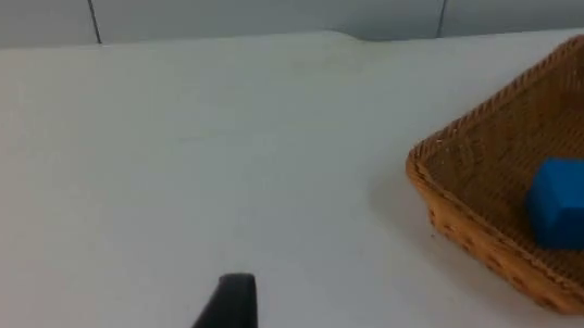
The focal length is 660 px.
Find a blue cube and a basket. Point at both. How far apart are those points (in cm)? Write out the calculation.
Blue cube: pixel (572, 201), depth: about 50.4 cm
Basket: pixel (467, 186), depth: about 58.9 cm
Gap in the image plane: about 5.4 cm
Depth gap = 58.9 - 50.4 = 8.5 cm
Total distance = sqrt(gap in the image plane^2 + depth gap^2) = sqrt(5.4^2 + 8.5^2) = 10.1 cm
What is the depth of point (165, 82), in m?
0.71
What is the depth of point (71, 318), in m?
0.50
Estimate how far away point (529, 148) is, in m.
0.63
